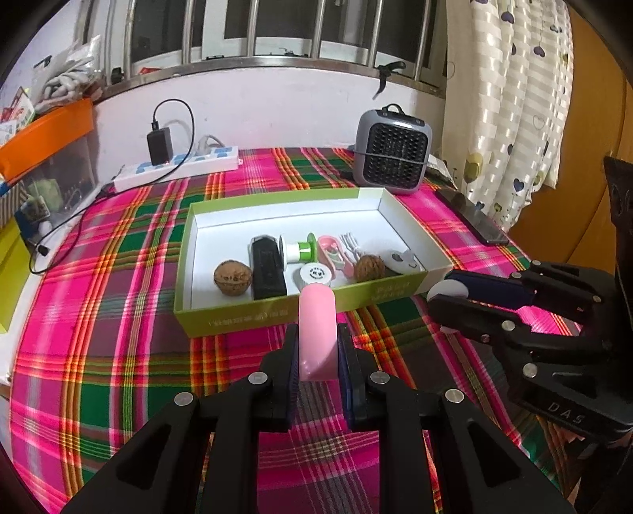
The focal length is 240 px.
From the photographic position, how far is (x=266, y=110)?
441mm

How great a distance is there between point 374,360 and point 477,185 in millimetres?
526

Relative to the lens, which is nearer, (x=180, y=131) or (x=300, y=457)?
(x=300, y=457)

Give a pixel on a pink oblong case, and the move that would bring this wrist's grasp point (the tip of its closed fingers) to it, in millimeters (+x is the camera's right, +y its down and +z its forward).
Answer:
(317,328), offset (1, -8, -23)

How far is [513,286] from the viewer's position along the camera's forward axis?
0.109 metres

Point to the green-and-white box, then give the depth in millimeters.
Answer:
[237, 314], 161 millimeters

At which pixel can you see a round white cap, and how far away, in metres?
(315, 274), 0.202 metres

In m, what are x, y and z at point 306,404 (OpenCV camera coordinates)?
(-0.006, 0.091, 0.144)

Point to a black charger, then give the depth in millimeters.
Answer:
[159, 146], 333 millimeters

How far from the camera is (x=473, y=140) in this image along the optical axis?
1.242 feet

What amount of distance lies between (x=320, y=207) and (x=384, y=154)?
0.463 ft

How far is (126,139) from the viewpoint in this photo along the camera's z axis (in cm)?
36.1

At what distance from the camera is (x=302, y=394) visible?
149mm

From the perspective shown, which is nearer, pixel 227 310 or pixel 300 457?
pixel 300 457

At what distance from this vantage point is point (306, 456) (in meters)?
0.118

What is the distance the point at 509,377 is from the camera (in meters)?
0.070

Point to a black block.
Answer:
(268, 269)

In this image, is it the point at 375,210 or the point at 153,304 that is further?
the point at 375,210

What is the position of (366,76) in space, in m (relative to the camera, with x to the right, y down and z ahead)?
(0.117, -0.453, 0.431)

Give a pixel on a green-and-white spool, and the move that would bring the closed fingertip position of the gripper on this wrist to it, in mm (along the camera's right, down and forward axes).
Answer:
(299, 250), offset (-15, -51, 84)

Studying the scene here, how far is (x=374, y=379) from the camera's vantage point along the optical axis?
3.06 inches

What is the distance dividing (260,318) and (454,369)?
0.163 meters

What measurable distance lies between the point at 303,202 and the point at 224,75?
37.1 centimetres
